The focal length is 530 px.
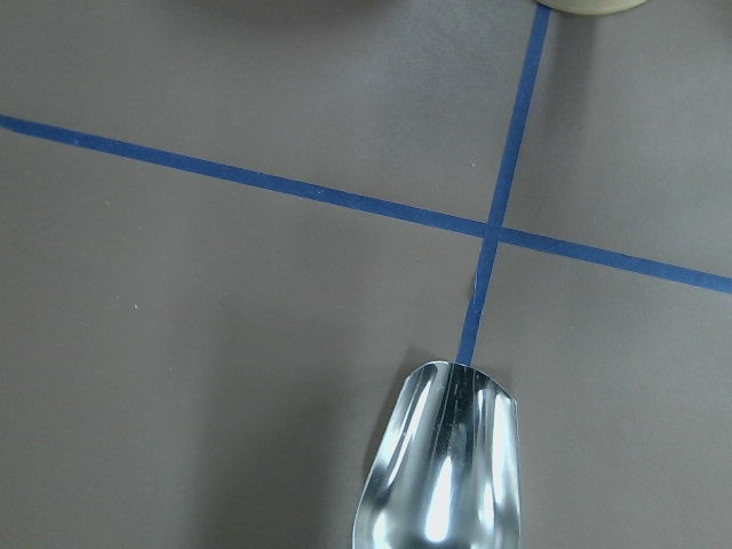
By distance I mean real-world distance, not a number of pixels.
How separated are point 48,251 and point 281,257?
157 millimetres

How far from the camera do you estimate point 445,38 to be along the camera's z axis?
35.6 cm

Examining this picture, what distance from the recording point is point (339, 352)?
13.65 inches

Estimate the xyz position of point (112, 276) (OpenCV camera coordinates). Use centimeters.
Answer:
(-17.0, 0.2, 35.2)

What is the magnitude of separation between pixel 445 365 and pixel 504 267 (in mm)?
76

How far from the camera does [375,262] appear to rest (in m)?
0.35

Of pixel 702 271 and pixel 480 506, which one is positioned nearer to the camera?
pixel 480 506

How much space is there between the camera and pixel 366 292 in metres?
0.35

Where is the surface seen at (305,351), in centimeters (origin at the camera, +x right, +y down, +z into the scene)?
(-4.0, 5.2, 34.7)

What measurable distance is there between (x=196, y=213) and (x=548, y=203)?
0.23m

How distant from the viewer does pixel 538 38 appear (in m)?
0.35

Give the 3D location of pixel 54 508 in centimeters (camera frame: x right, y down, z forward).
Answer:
(-20.5, 15.4, 34.4)

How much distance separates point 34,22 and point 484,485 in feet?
1.40

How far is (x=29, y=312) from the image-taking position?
1.153 ft

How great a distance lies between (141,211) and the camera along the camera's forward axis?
0.35m

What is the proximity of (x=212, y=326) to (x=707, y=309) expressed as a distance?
1.063 feet

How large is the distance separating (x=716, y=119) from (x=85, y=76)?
0.42 m

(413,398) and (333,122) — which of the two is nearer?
(413,398)

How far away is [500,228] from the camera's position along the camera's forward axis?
0.35 meters

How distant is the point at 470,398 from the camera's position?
0.33 meters

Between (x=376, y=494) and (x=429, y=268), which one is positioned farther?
(x=429, y=268)
